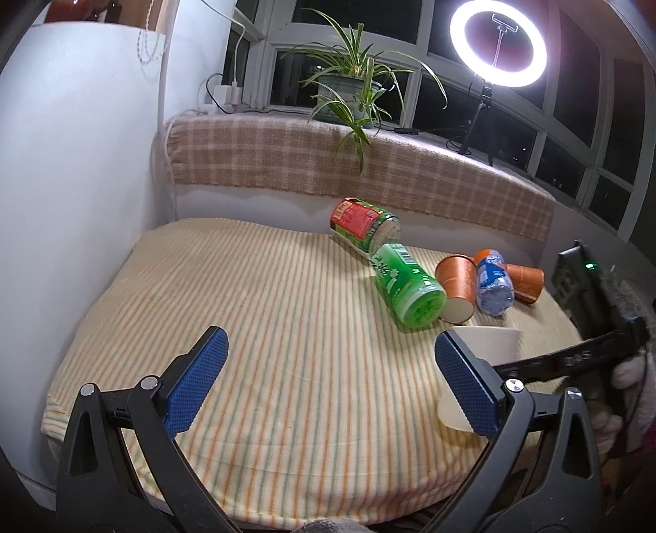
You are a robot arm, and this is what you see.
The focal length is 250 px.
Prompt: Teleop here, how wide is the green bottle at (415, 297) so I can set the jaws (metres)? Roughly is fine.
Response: 0.06 metres, roughly.

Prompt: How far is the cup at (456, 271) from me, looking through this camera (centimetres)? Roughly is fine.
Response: Roughly 33 centimetres from the viewpoint.

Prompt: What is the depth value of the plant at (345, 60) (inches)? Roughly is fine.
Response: The plant at (345, 60) sits about 17 inches away.

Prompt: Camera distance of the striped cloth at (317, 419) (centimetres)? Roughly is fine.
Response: About 19 centimetres.

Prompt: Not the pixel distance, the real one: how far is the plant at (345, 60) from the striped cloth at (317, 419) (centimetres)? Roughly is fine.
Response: Estimated: 64 centimetres.

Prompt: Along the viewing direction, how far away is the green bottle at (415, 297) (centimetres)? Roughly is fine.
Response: It's roughly 27 centimetres from the lens.

